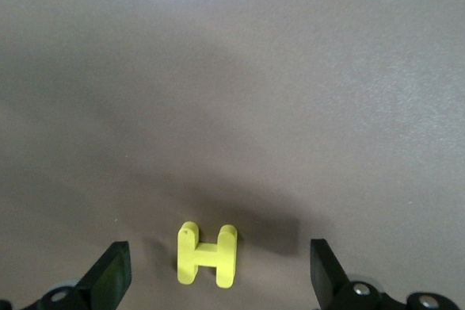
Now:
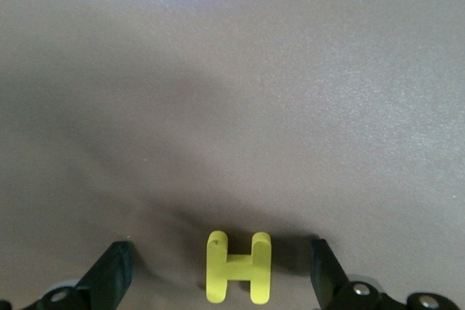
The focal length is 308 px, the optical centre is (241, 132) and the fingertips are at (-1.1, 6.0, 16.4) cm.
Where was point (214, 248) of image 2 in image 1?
[184, 237]
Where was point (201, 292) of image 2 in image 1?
[173, 273]
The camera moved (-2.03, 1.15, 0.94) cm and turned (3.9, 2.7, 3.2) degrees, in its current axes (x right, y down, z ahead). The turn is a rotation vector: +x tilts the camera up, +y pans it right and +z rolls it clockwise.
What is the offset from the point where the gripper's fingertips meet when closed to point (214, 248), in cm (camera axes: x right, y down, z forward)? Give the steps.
Match in image 1: (184, 237)
Lens distortion: small
Without the rotation = (184, 237) rotated by (-3.9, -2.7, -3.2) degrees = (174, 266)
Parallax in x = 174 - 214 = -40 px
Pixels from centre = 174 - 241 = -67 px
Depth = (focal length * move right - pixels from centre * move ahead) / parallax = (308 * (-2.03) - (-67) * 0.94) / (-40) = (-625.24 - (-62.98)) / (-40) = -562.26 / (-40) = 14.1 cm
Right of the camera = (x - centre x) * depth / focal length = (214 - 241) * 14.1 / 308 = -1.2 cm
Down from the camera = (y - centre y) * depth / focal length = (248 - 132) * 14.1 / 308 = 5.3 cm
From the fingertips = (right, down, depth) - fingertips = (-1.2, 5.3, 14.1) - (-1.1, 6.0, 16.4) = (-0.1, -0.7, -2.3) cm
Between the fingers? yes
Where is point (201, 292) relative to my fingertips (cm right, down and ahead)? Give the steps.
Match in image 1: (173, 273)
Lens distortion: small
Without the rotation = (173, 273) rotated by (-3.9, -2.7, -3.2) degrees = (164, 305)
Parallax in x = 164 - 201 = -37 px
Pixels from centre = 164 - 241 = -77 px
Depth = (focal length * move right - pixels from centre * move ahead) / parallax = (308 * (-2.03) - (-77) * 0.94) / (-37) = (-625.24 - (-72.38)) / (-37) = -552.86 / (-37) = 14.9 cm
Right of the camera = (x - centre x) * depth / focal length = (201 - 241) * 14.9 / 308 = -1.9 cm
Down from the camera = (y - centre y) * depth / focal length = (292 - 132) * 14.9 / 308 = 7.7 cm
From the fingertips = (right, down, depth) - fingertips = (-1.9, 7.7, 14.9) - (-1.1, 6.0, 16.4) = (-0.8, 1.7, -1.5) cm
Between the fingers? maybe
